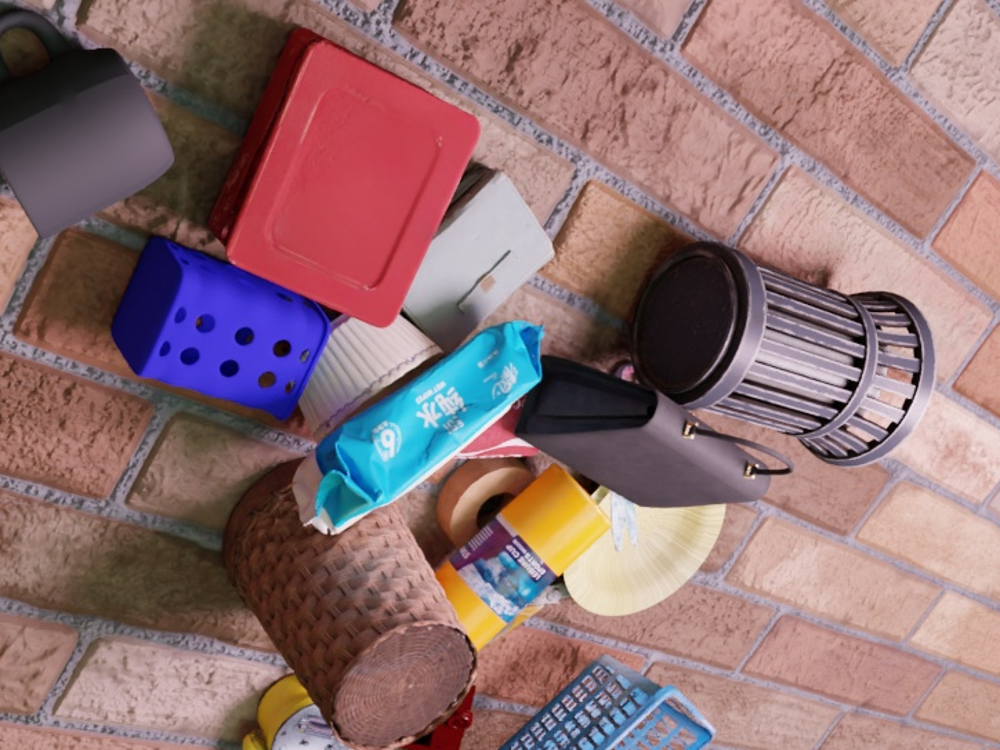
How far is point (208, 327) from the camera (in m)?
0.829
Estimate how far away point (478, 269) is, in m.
0.937
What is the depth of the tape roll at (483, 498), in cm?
112.4
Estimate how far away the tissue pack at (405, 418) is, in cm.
93.3
